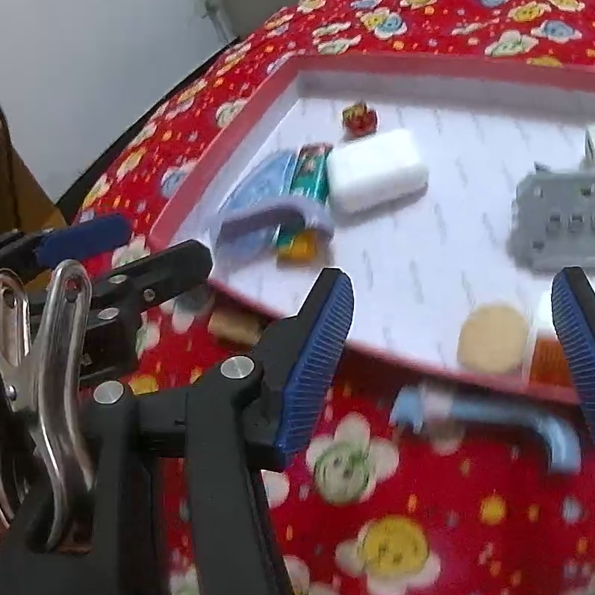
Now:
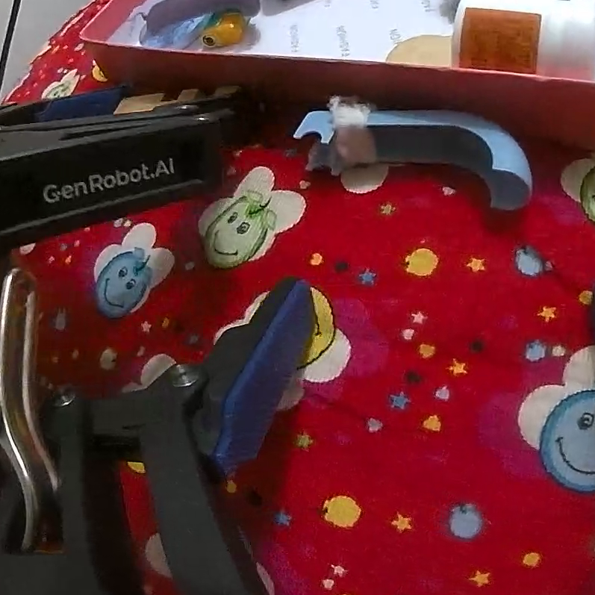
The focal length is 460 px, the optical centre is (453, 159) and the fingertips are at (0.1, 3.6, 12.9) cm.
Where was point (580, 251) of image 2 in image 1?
out of view
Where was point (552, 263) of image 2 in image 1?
[592, 513]
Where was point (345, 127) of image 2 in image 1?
[431, 417]
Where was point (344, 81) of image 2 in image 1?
[428, 373]
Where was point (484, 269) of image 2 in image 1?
[540, 517]
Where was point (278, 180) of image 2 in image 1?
[373, 430]
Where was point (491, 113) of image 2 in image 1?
[553, 406]
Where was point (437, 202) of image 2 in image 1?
[505, 462]
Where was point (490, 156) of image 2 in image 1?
[550, 449]
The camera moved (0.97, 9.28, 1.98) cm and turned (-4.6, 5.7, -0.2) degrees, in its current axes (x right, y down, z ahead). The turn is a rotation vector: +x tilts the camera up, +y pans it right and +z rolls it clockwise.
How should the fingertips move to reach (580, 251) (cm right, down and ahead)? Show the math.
Same point in image 1: out of view, so can't triangulate
Depth ≈ 12.5 cm
Right of the camera ≈ 3.6 cm
Down from the camera ≈ 2.6 cm
From the fingertips = (right, down, depth) − fingertips = (3.6, 2.6, 12.5) − (0.1, 3.6, 12.9) = (3.5, -1.0, -0.4) cm
Is that point where the fingertips would close? maybe
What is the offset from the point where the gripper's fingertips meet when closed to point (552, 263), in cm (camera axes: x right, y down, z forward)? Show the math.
Same point in image 1: (592, 513)
Lens distortion: too large to triangulate
Depth ≈ 12.4 cm
Right of the camera = (x − centre x) × depth / focal length = (552 − 453) × 12.4 / 460 = 2.7 cm
Down from the camera = (y − centre y) × depth / focal length = (263 − 159) × 12.4 / 460 = 2.8 cm
From the fingertips = (right, down, depth) − fingertips = (2.7, 2.8, 12.4) − (0.1, 3.6, 12.9) = (2.6, -0.8, -0.5) cm
Is that point where the fingertips would close? maybe
